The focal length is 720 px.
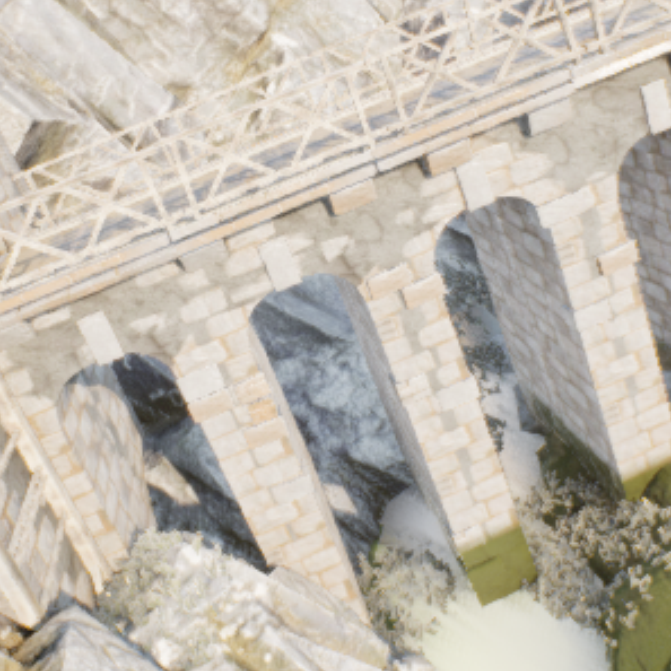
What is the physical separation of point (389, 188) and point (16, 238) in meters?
5.19

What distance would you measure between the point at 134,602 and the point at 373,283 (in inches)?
221

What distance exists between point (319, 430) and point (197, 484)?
330 centimetres

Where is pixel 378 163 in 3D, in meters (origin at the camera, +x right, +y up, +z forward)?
(0.57, 2.43, 9.83)

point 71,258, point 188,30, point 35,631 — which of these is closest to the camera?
point 35,631

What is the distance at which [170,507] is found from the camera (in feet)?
46.2

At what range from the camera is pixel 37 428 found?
10.6 metres

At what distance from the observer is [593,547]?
1349cm

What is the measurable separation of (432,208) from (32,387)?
6347mm

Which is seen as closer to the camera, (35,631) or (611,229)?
(35,631)

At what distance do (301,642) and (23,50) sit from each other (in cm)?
1596

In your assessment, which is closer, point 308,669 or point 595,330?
point 308,669

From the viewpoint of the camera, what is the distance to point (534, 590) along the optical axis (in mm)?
13360

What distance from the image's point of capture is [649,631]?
11553mm

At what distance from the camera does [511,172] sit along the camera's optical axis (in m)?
10.6

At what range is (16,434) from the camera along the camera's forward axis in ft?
33.1

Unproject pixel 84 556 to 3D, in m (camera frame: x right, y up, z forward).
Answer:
(-3.84, -3.25, 11.28)

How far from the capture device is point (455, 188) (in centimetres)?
1051

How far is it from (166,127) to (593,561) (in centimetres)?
1599

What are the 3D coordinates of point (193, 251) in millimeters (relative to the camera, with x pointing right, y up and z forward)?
(-1987, 1204, 9795)

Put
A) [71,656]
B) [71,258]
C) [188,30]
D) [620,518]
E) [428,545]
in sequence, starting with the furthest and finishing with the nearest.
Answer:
[188,30], [428,545], [620,518], [71,258], [71,656]

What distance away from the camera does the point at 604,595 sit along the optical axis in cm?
1284

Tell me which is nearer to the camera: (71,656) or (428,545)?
(71,656)
